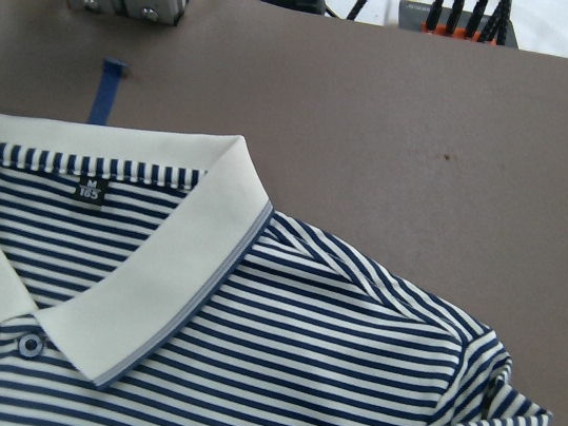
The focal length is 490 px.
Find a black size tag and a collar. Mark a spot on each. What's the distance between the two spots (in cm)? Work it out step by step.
Black size tag: pixel (92, 189), depth ≈ 23.9 cm
Collar: pixel (115, 322), depth ≈ 21.9 cm
Offset in the image plane ≈ 6.5 cm
Depth offset = 23.9 − 21.9 = 2.0 cm
Total distance = √(offset in the image plane² + depth offset²) = √(6.5² + 2.0²) = 6.8 cm
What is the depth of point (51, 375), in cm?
21.4
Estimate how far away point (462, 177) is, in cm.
25.7
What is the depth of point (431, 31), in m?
0.36
